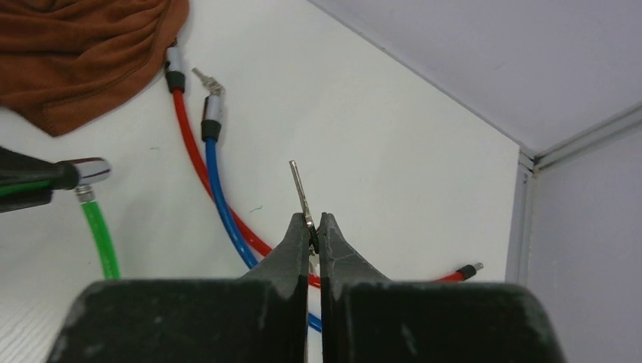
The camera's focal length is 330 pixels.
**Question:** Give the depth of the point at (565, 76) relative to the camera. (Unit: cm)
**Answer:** ~53.2 centimetres

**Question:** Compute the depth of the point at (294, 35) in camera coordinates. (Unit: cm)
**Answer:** ~53.5 centimetres

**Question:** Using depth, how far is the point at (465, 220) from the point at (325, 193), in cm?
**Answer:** ~23.2 centimetres

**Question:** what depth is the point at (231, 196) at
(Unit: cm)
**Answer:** ~38.6 centimetres

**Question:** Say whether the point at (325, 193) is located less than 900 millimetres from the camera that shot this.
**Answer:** yes

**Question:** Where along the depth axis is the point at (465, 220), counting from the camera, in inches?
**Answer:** ~19.8 inches

